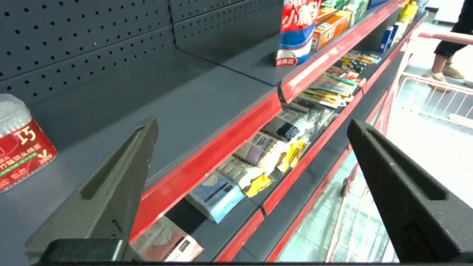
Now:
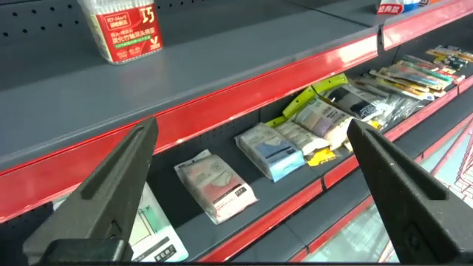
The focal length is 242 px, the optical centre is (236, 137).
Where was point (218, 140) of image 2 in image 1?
hidden
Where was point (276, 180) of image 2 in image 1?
[218, 221]
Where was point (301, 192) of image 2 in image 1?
[245, 227]
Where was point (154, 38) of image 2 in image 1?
[42, 152]
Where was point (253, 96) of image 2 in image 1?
[163, 200]
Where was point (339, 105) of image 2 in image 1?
[267, 130]
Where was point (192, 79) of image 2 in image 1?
hidden
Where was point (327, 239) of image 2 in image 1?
[280, 250]
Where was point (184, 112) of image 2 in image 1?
hidden
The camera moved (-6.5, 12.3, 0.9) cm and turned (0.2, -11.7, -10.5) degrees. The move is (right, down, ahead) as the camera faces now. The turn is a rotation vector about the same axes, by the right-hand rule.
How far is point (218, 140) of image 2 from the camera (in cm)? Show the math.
In image 1: hidden, so can't triangulate
Depth by eye ≈ 82.1 cm
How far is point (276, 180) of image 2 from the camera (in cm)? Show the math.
In image 1: (218, 221)
Lens distortion: small
Corrected for the turn = (218, 221) rotated by (-0.2, 11.7, 10.5) degrees = (252, 222)
Disparity in y = 222 - 180 = 42 px
Pixels from centre = 222 - 137 = 85 px
Depth = (focal length × move down - pixels from centre × move ahead) / disparity = (242 × 12.3 - 85 × 0.9) / 42 = (2976.6 - 76.5) / 42 = 2900.1 / 42 = 69.0 cm
